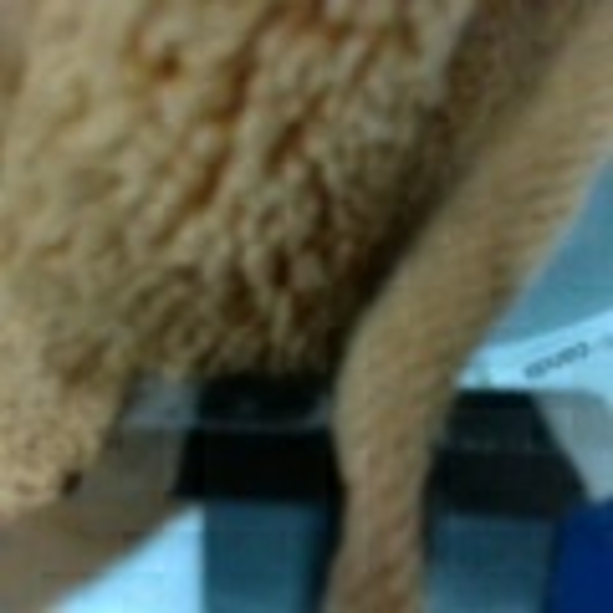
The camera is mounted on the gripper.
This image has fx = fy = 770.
Compute the depth of pixel column 508, row 329 in camera coordinates.
a: 9.1 centimeters
b: 13.9 centimeters
Answer: b
How much distance lies between pixel column 579, row 283 and pixel column 523, row 324, point to point?
Answer: 1.2 centimeters
In this picture, how far from the camera is pixel column 584, row 273?
a: 13.3 centimeters
b: 24.8 centimeters
Answer: a
How far do you reckon pixel column 584, row 273 is from pixel column 533, row 370?
a: 3.7 centimeters
b: 6.9 centimeters
c: 2.0 centimeters
d: 12.6 centimeters
Answer: d
Under 6 centimeters from the camera, pixel column 579, row 283?
a: Yes
b: No
Answer: b
